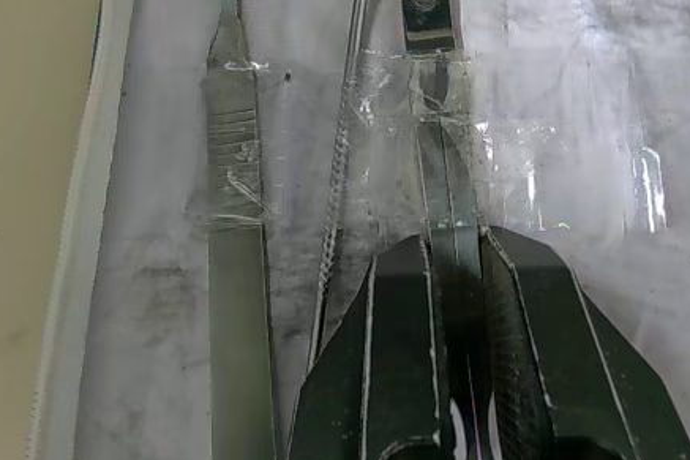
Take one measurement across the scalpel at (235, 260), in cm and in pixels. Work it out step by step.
Real size ≈ 1.1 cm
Endpoints: (208, 261), (265, 259)
Apparent size = sqrt((265 - 208)^2 + (261 - 259)^2) = 57 px
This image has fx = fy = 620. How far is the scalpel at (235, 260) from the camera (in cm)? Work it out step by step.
Depth = focal length * real size / apparent size = 620 * 1.1 / 57 = 12.0 cm
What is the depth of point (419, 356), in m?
0.07
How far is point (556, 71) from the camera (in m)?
0.12
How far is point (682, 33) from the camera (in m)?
0.12
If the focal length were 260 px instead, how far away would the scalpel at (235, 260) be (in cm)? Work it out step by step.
Depth = focal length * real size / apparent size = 260 * 1.1 / 57 = 5.0 cm
